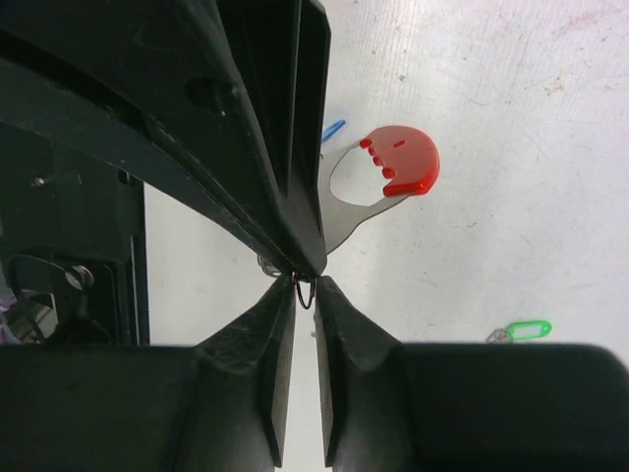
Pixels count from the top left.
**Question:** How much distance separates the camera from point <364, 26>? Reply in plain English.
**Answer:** Looks like 30.9 centimetres.

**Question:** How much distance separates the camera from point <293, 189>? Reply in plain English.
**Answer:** Looks like 10.9 centimetres.

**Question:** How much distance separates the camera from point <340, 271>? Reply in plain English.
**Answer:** Looks like 40.3 centimetres.

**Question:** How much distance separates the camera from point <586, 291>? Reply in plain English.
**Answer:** Looks like 39.9 centimetres.

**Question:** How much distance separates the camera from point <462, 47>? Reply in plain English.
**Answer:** Looks like 31.1 centimetres.

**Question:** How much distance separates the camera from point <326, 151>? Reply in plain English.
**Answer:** Looks like 35.2 centimetres.

